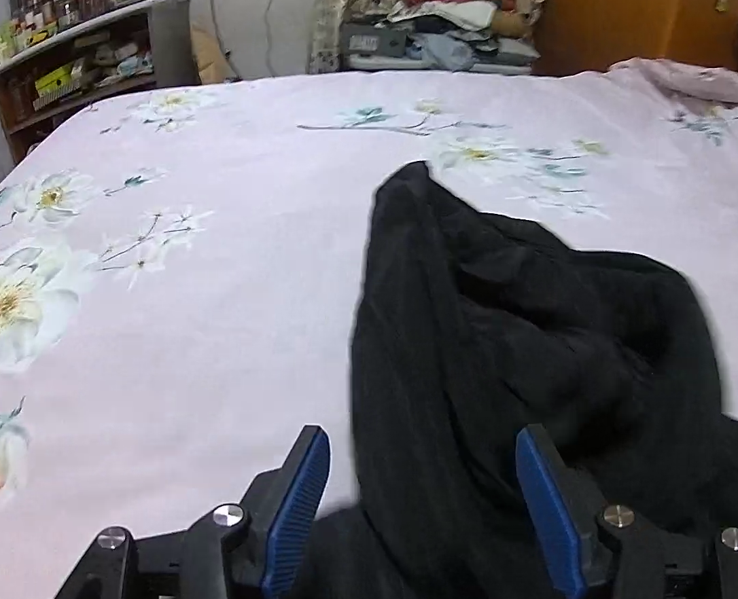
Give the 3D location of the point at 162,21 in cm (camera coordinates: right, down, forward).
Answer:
(-68.9, -89.0, 100.1)

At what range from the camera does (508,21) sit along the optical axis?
1.20 meters

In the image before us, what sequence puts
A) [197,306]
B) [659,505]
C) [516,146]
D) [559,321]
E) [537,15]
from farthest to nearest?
1. [537,15]
2. [516,146]
3. [197,306]
4. [559,321]
5. [659,505]

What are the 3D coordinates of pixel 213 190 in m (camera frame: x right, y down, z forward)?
(-0.180, -0.126, 0.449)

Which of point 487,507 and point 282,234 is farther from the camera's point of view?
point 282,234

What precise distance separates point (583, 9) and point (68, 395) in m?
1.73

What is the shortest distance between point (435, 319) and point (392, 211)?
76mm

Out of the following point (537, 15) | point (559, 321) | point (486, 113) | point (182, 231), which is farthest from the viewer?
point (537, 15)

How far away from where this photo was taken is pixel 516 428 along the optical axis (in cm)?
19.4

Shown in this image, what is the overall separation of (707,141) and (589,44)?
2.405ft

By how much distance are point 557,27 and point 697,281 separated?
1.46 metres

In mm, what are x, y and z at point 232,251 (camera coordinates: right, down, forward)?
(-127, -45, 372)

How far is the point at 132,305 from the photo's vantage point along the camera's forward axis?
1.049 ft

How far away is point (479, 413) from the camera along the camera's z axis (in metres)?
0.20

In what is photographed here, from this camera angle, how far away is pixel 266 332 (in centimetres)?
30.9

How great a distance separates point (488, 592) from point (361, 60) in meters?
1.45

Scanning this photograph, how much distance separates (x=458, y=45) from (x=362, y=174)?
1.03 m

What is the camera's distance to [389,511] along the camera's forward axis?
7.40 inches

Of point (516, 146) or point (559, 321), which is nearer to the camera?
point (559, 321)

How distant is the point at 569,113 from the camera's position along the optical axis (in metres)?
0.69

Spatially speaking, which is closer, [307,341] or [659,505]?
[659,505]

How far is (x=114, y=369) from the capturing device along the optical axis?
0.902 ft

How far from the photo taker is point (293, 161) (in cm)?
49.7
